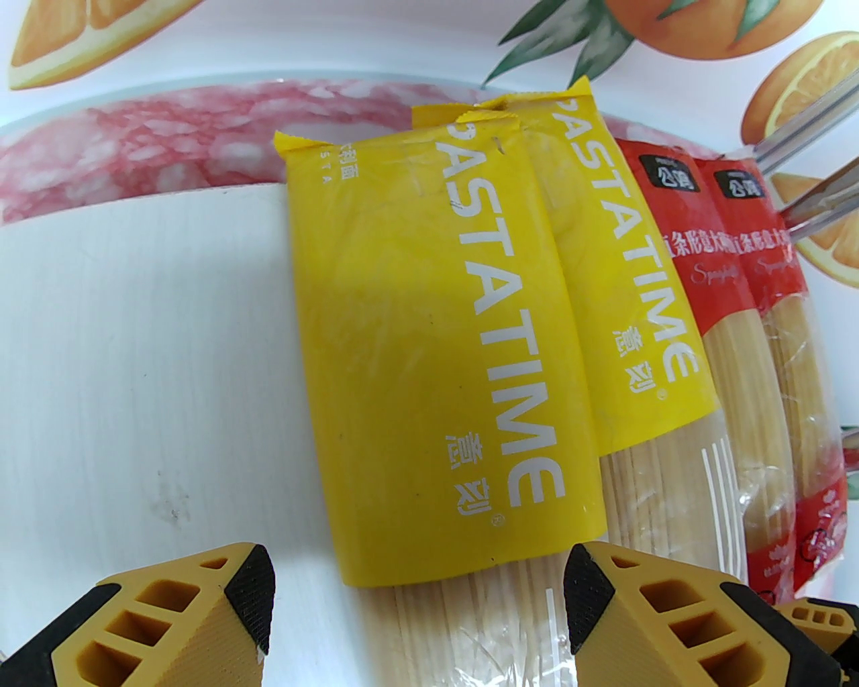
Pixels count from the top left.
Operator: To get to the red spaghetti pack near (753, 223), does the yellow spaghetti pack near (451, 418) need to travel up or down in the frame?
(A) up (B) down
Robot: (A)
Operator: Is the yellow spaghetti pack near (451, 418) under 1.7 inches across?
(A) Yes (B) No
Robot: (B)
Operator: is the yellow spaghetti pack near (451, 418) closer to the camera than the red spaghetti pack near (753, 223) or farther? pick one please
(A) farther (B) closer
Robot: (B)
Operator: Relative to the red spaghetti pack near (753, 223), is the yellow spaghetti pack near (451, 418) on the left or the right in the image?
(A) right (B) left
Robot: (B)
